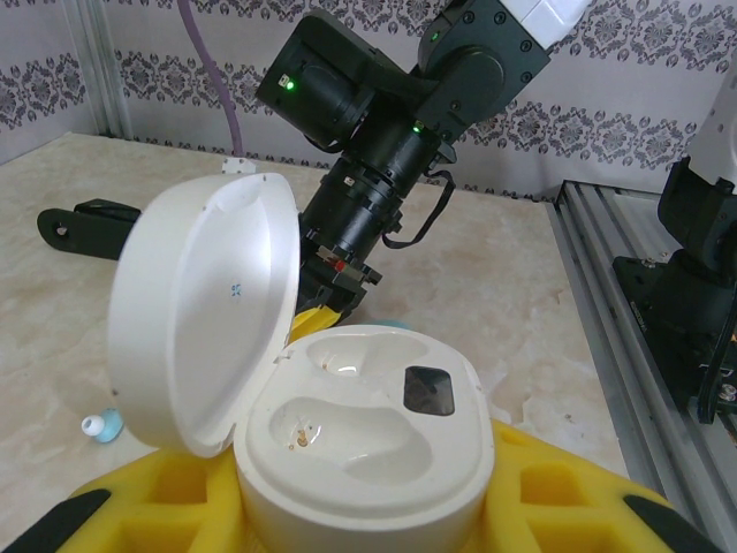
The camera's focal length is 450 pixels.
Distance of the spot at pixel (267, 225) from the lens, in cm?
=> 9.1 centimetres
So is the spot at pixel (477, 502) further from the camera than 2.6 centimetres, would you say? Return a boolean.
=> true
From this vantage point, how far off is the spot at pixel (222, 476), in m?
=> 0.066 metres
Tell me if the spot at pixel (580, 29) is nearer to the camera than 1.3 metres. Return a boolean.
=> true
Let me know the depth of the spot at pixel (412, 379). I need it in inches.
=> 3.2 inches
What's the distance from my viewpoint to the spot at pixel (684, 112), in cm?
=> 59.0 centimetres
